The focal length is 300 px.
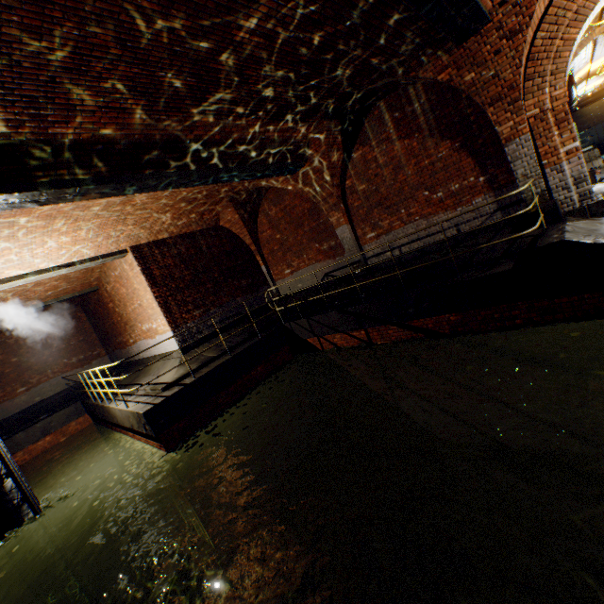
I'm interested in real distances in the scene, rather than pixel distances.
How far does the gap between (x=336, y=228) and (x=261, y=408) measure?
250 inches

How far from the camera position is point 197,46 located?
388 centimetres

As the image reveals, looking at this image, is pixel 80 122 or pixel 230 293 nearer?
pixel 80 122

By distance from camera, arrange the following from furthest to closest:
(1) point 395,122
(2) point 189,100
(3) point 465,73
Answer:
1. (1) point 395,122
2. (3) point 465,73
3. (2) point 189,100

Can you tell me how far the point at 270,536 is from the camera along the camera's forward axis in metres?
8.13

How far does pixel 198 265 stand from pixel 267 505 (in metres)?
8.26

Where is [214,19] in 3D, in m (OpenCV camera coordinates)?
(-1.03, -3.34, 3.57)

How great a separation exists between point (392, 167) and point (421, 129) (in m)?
1.14

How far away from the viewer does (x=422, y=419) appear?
332 inches

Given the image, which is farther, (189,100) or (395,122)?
(395,122)

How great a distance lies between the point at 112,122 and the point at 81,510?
1650cm

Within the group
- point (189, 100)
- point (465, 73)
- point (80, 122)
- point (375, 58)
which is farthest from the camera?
point (465, 73)

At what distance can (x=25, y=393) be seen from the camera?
14.8 meters

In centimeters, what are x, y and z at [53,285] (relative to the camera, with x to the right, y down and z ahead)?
(-941, -62, 1142)

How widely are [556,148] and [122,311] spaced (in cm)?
1490

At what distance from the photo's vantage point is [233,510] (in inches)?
323

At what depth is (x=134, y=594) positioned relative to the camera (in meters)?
8.73

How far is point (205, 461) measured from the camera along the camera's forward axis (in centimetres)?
795

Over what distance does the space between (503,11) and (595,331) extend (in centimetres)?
592

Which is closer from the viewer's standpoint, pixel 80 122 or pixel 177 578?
pixel 80 122

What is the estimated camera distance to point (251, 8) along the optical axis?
359 centimetres

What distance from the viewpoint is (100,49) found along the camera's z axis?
3.37 m

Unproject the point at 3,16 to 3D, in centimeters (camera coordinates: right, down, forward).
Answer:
(-266, -254, 269)
